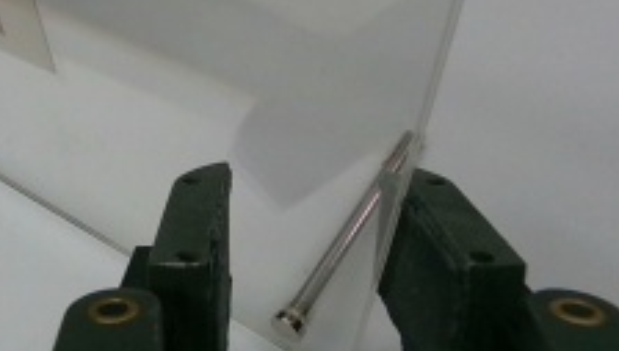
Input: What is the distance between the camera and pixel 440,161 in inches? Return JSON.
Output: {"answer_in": 6.5}
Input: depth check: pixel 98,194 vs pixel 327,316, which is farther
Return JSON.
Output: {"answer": "pixel 98,194"}
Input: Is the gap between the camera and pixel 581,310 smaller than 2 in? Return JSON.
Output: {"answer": false}
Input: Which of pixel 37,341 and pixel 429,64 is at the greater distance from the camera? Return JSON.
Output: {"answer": "pixel 429,64"}
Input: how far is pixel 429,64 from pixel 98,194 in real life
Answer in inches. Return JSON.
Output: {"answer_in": 4.1}
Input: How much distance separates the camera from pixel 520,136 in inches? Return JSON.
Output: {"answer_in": 6.7}
